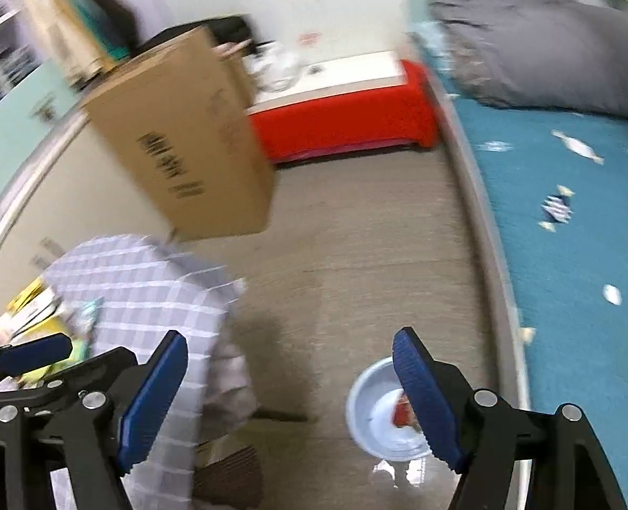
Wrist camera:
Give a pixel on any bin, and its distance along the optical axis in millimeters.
(369, 398), 778 mm
